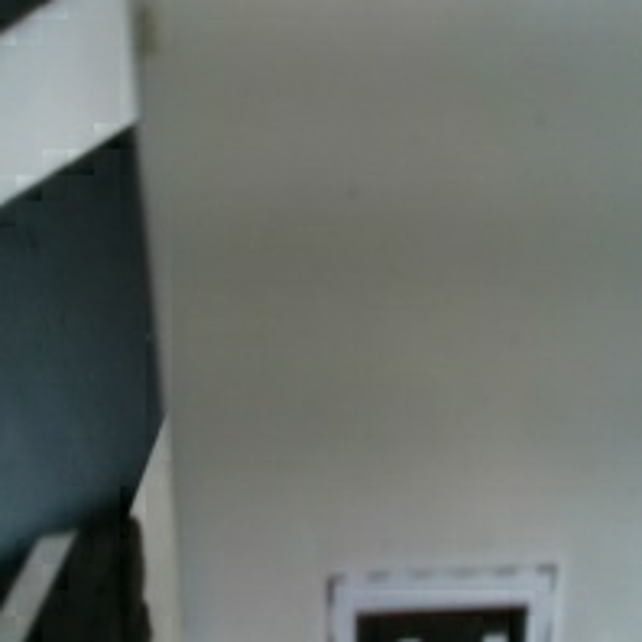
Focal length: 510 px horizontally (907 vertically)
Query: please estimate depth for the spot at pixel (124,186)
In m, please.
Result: I'd say 0.213 m.
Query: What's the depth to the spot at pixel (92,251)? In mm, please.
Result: I'd say 217 mm.
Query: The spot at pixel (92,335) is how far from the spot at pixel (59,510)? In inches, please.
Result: My estimate is 2.1 in.
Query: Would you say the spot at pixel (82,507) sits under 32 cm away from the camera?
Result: Yes.
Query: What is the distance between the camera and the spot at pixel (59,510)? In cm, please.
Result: It's 24.1 cm away.
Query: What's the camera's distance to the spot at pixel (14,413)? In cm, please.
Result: It's roughly 23.0 cm from the lens.
